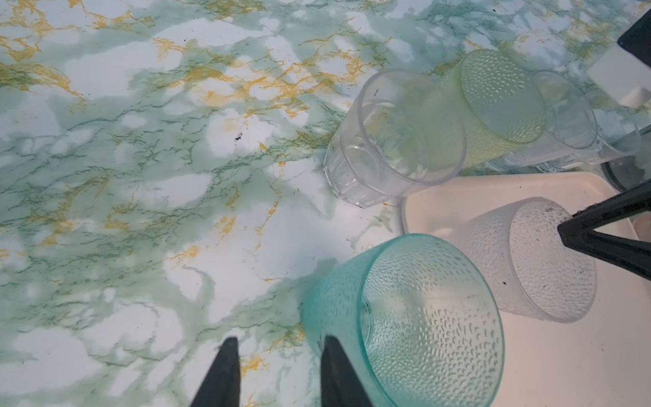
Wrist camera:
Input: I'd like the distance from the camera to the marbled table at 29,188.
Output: 8.6 inches
